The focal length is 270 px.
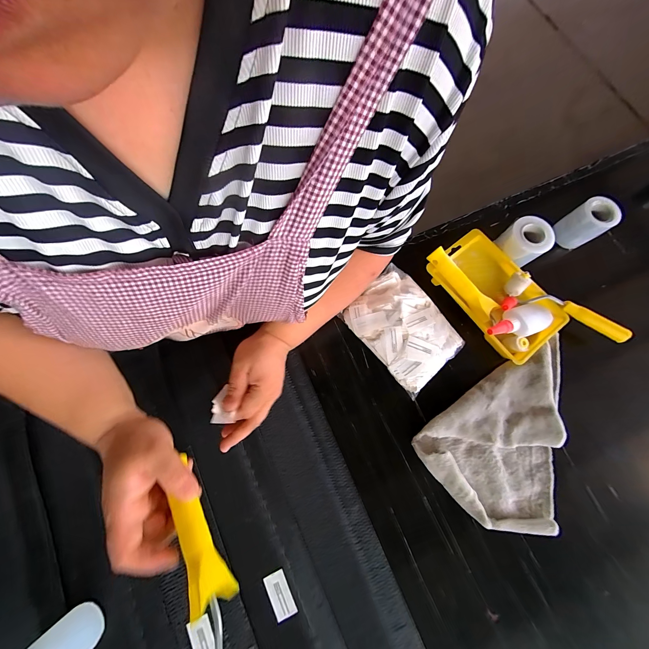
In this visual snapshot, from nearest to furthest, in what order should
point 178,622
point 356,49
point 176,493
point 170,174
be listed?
point 356,49 < point 170,174 < point 176,493 < point 178,622

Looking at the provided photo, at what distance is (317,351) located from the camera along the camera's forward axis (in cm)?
43.5

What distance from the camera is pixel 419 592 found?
35.9 cm

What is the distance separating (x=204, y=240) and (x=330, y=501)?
1.211 ft

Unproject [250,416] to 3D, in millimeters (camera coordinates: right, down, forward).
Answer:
(-91, 113, 336)

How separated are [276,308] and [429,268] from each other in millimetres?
276

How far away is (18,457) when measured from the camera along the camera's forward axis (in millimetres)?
350

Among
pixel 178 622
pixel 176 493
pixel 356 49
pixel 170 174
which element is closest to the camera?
pixel 356 49

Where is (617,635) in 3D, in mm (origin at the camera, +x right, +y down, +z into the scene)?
(369, 392, 343)

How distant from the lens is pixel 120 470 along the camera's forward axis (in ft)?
0.821

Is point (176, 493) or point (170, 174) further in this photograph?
point (176, 493)

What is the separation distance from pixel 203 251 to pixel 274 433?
28.1 centimetres

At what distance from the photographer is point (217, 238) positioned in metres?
0.209

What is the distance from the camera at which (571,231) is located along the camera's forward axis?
460mm

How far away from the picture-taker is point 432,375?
40.5cm

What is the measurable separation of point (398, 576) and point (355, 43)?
53.4cm

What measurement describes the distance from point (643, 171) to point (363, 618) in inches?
39.38

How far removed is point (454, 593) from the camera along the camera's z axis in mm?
361

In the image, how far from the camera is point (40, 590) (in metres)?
0.318

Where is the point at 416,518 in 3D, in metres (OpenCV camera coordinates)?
(0.127, 0.269, 0.379)

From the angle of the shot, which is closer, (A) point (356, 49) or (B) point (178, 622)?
(A) point (356, 49)

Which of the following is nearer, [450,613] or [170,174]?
[170,174]

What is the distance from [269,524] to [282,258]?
0.350 m
